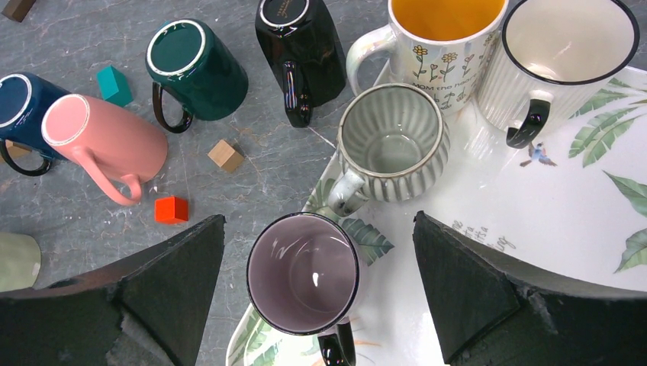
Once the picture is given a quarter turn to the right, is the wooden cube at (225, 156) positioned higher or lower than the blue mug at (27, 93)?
Lower
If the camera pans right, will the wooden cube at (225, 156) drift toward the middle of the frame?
No
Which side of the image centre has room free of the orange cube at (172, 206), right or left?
Right
